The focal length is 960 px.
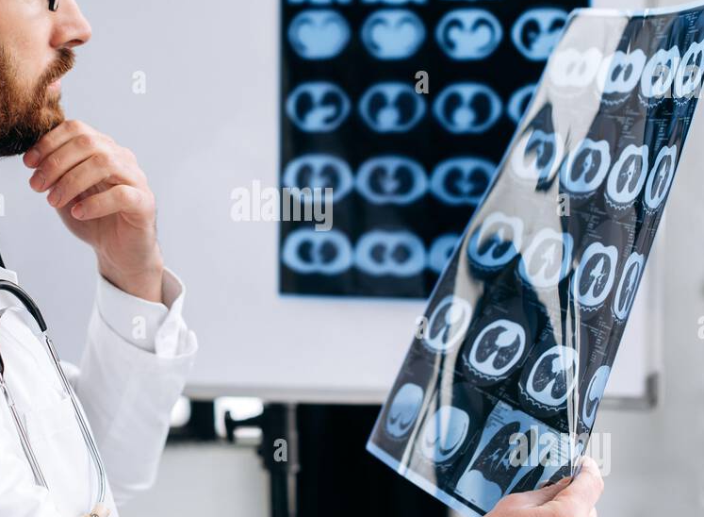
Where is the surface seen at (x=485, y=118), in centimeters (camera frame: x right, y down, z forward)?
(23, -24, 169)

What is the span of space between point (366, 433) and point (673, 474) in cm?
71

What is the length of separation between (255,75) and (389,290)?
446 mm

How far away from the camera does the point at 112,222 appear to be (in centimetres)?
112

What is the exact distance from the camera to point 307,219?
170cm

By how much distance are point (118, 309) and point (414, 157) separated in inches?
28.8

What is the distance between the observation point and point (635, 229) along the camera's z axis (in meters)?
0.80

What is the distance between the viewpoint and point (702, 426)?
2.15 m

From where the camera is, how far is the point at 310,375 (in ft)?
5.58

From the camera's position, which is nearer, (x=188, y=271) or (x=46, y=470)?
(x=46, y=470)

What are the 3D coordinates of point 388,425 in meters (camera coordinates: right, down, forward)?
(0.04, 0.17, 0.99)

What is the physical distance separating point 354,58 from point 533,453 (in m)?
0.98

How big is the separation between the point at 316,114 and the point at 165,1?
1.09 feet

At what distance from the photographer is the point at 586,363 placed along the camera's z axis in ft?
2.71

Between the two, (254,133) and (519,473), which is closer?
(519,473)

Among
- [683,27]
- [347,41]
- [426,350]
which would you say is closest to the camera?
[683,27]

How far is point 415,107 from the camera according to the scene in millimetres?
1692

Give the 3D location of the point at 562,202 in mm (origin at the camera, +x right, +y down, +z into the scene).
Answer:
(195, -52, 911)

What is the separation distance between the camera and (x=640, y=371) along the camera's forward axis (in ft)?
5.52

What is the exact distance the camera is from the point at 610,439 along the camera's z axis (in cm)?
214

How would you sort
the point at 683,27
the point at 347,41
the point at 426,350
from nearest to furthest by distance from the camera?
the point at 683,27 < the point at 426,350 < the point at 347,41

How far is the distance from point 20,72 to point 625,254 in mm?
588

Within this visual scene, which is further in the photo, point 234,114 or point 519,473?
point 234,114
